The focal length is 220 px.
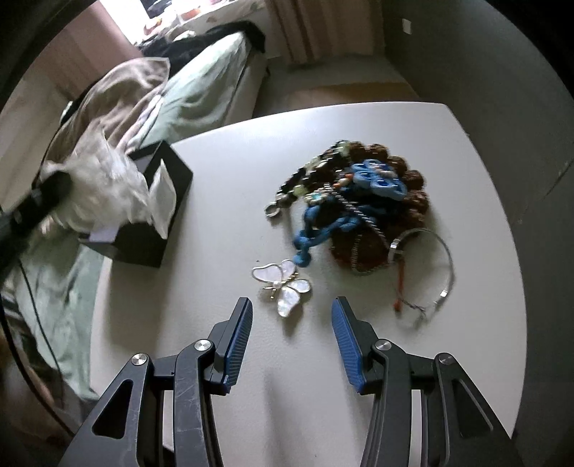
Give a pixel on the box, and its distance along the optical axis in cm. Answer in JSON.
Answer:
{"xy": [143, 230], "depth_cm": 16.3}

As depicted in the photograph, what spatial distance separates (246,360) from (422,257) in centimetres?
13.7

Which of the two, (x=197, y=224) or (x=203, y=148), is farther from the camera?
(x=203, y=148)

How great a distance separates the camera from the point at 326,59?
107.8 cm

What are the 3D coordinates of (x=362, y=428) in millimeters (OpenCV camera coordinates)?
(45, 112, 98)

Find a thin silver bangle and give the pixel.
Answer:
[430,273]

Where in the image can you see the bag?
[107, 187]

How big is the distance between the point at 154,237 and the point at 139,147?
29.6 cm

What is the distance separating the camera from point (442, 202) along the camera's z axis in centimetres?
13.8

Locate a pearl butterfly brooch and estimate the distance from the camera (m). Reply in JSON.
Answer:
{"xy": [283, 283], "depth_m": 0.150}

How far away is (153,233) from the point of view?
17.6 cm

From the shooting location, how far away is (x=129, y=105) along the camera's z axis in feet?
1.18

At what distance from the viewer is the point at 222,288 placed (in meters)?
0.16

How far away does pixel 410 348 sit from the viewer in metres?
0.11

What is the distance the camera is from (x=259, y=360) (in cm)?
13.3

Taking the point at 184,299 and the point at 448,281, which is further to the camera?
the point at 184,299

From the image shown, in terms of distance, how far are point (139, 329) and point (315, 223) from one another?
0.19 m

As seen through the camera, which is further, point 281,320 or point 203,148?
point 203,148

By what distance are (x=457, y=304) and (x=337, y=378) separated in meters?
0.09

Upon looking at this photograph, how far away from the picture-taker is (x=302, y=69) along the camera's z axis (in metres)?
1.08

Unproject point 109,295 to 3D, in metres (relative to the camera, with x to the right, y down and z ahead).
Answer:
(-0.212, 0.056, 0.191)
